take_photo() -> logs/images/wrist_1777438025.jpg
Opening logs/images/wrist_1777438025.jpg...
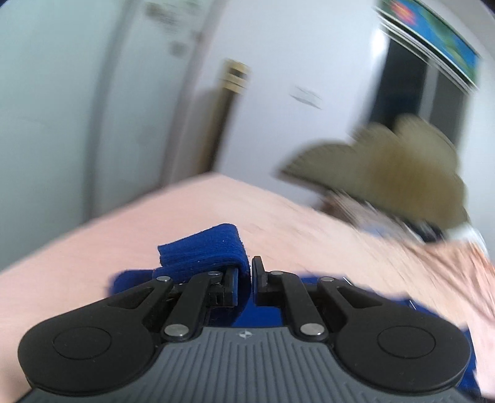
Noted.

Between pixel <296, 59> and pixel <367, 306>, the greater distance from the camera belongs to pixel <296, 59>.
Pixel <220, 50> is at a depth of 130 cm.
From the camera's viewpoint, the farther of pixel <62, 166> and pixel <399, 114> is pixel <399, 114>.
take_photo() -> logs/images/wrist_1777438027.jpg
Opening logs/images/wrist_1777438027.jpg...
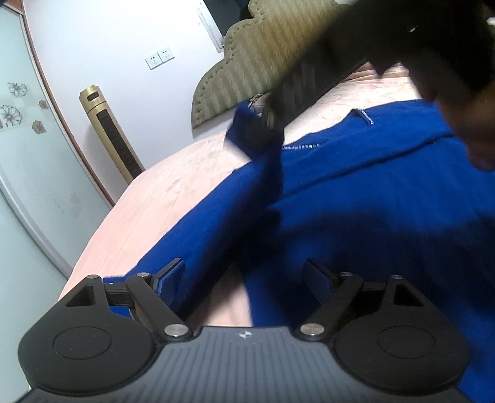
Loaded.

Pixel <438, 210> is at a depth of 15 cm.
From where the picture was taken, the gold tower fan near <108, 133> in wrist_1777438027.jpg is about 106 cm away.
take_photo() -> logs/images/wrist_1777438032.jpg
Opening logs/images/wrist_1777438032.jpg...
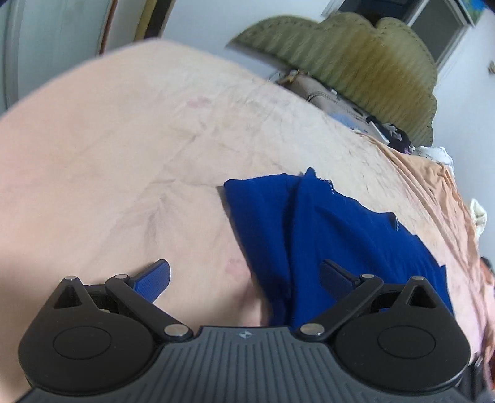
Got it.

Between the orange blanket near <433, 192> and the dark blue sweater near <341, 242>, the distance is 79 cm.
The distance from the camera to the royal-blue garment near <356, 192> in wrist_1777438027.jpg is 22 cm.
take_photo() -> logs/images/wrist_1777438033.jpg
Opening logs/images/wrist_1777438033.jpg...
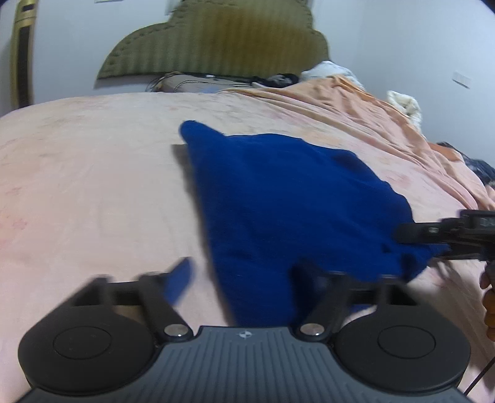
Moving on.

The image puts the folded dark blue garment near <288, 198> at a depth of 21 cm.
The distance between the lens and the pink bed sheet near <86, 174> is 22 cm.
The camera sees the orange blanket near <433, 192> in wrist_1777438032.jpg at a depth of 69 cm.
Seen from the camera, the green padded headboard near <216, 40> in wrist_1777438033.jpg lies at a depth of 121 cm.
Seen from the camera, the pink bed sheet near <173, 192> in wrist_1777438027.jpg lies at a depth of 44 cm.
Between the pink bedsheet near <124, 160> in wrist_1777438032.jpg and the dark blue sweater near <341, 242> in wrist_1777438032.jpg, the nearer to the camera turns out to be the pink bedsheet.
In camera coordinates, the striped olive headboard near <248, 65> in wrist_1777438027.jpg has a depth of 135 cm.
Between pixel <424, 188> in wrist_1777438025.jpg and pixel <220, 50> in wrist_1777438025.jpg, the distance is 183 cm.
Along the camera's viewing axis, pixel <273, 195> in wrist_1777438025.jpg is 84 cm out.
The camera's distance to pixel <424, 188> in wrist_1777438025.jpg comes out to 143 cm.
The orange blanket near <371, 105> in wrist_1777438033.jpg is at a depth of 72 cm.
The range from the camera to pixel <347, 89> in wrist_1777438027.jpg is 60 cm.
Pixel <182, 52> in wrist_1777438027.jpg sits 124 cm from the camera.
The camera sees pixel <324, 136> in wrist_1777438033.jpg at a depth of 47 cm.
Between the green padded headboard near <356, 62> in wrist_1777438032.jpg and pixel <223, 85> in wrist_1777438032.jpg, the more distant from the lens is the green padded headboard near <356, 62> in wrist_1777438032.jpg.
